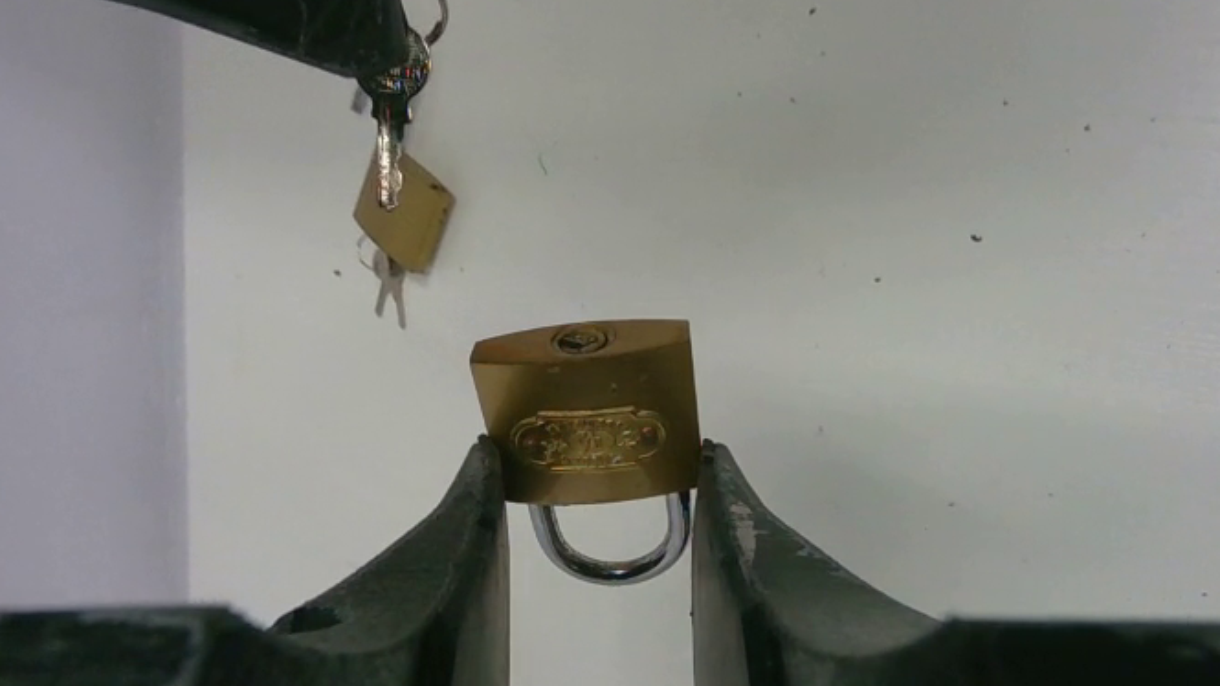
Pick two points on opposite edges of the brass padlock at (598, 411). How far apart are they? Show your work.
Real span ≈ 3.5 cm
Endpoints: (487, 424), (695, 401)
Apparent span = sqrt((695 - 487)^2 + (424 - 401)^2) = 209 px
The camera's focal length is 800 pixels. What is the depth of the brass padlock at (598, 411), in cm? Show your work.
Depth = focal length * real span / apparent span = 800 * 3.5 / 209 = 13.4 cm
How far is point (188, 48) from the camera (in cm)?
61.7
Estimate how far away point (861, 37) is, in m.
0.30
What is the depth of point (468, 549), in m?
0.09
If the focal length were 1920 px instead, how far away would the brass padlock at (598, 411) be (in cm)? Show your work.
Depth = focal length * real span / apparent span = 1920 * 3.5 / 209 = 32.2 cm
